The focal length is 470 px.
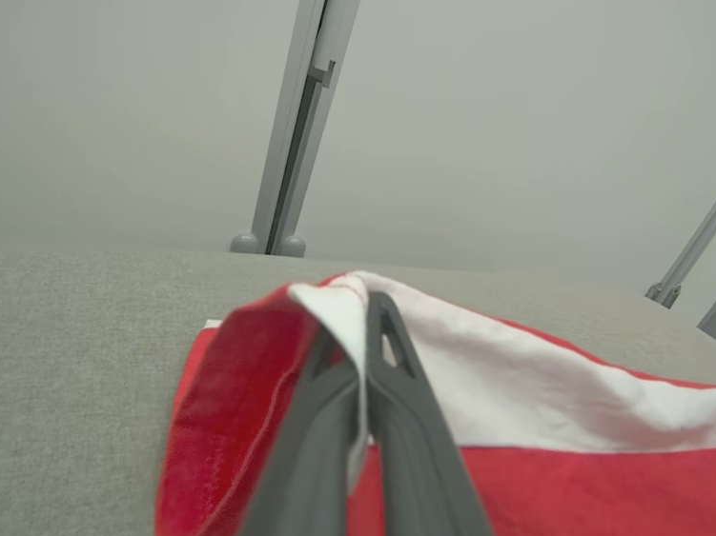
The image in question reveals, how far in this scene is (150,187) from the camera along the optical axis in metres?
0.610

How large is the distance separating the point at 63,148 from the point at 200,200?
0.166 metres

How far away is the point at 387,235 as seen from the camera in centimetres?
79.6

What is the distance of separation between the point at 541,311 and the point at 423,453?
41.6 centimetres

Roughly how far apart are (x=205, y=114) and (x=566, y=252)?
30.36 inches

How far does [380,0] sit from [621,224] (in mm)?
727

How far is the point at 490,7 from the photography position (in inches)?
25.41

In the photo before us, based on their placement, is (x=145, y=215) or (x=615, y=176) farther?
(x=615, y=176)

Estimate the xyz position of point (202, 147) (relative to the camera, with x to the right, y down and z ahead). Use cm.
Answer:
(-19.8, -15.6, 60.8)

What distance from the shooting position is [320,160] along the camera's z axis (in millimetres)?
682

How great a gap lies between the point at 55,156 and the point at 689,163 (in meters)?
1.159

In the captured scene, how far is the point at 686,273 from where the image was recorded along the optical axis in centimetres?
122.1

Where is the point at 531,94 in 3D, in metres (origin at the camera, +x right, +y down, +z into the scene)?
(0.281, -0.281, 0.746)

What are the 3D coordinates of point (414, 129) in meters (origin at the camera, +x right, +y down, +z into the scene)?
(0.086, -0.211, 0.706)

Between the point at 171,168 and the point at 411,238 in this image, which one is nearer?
the point at 171,168

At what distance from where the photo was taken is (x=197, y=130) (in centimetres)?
59.4

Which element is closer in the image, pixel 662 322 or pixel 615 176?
pixel 662 322

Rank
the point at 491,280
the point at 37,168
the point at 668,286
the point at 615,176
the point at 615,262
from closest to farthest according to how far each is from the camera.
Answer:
the point at 491,280 → the point at 37,168 → the point at 615,176 → the point at 615,262 → the point at 668,286

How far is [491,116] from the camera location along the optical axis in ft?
2.432

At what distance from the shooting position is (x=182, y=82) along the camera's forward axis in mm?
560

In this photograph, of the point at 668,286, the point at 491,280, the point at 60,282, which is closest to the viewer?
the point at 60,282

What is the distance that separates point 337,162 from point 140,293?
43.7 cm

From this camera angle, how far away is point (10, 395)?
0.688ft
